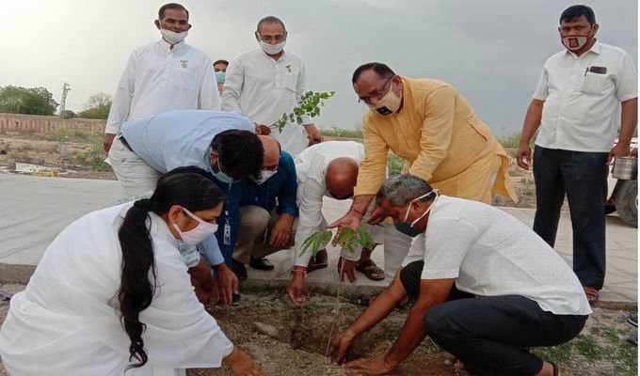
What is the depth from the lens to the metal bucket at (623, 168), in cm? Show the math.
Opposite edges: (612, 167), (637, 167)
Actual size across the line of sight ≈ 15.4 cm
Size in the image = 637 - 612 = 25 px
Focal length ≈ 570 px
Distance = focal length × actual size / size in the image = 570 × 15.4 / 25 = 351.1 cm
